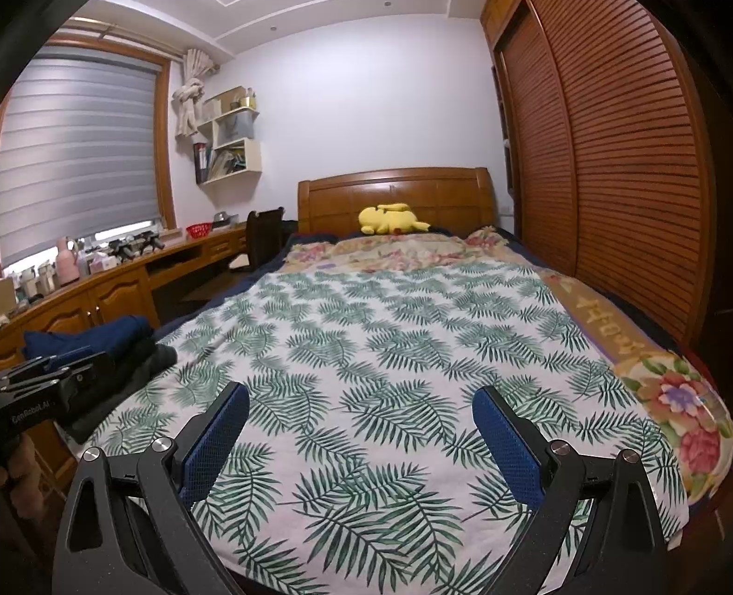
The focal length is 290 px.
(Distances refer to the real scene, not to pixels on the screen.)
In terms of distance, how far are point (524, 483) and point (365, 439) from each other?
1.132 feet

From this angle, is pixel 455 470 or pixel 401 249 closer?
pixel 455 470

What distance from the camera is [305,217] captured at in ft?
6.882

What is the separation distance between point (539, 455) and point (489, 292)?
814 millimetres

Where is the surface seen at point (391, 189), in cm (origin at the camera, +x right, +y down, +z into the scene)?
(18.2, -77.9, 195.5)

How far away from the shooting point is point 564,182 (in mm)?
943

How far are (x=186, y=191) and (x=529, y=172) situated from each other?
2.447 m

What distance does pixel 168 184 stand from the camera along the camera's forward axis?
5.418 feet

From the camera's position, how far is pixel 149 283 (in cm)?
117.0

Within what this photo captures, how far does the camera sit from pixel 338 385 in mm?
515

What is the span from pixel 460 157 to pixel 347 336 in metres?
1.813

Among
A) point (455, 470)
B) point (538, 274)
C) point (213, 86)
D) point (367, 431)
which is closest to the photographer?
point (455, 470)

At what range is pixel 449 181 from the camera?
188.5 centimetres

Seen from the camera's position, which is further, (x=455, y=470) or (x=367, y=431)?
(x=367, y=431)

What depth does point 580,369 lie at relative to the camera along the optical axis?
0.415m

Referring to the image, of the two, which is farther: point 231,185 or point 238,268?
point 231,185

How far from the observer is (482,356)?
0.535 metres

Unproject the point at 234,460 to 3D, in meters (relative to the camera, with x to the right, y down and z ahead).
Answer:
(-0.188, 0.231, 0.327)

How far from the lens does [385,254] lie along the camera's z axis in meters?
1.629

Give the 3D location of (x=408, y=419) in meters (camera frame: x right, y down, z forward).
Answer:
(0.064, 0.186, 0.405)

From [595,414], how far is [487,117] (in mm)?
2172

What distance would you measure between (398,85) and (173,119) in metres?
1.781

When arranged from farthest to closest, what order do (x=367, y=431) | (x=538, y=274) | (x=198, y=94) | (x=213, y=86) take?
(x=213, y=86), (x=198, y=94), (x=538, y=274), (x=367, y=431)
